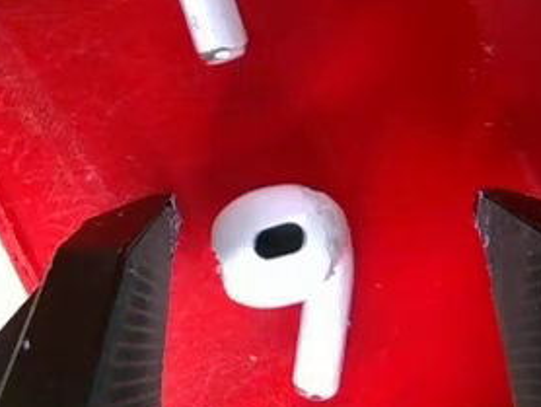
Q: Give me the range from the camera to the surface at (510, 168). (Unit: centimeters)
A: 11.6cm
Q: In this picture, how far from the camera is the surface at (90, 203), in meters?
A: 0.111m
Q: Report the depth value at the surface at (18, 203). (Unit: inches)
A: 4.3in
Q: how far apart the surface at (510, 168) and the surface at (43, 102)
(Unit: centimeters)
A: 6.9cm
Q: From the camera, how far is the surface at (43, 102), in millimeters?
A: 106mm
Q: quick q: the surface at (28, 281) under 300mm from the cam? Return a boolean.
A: true
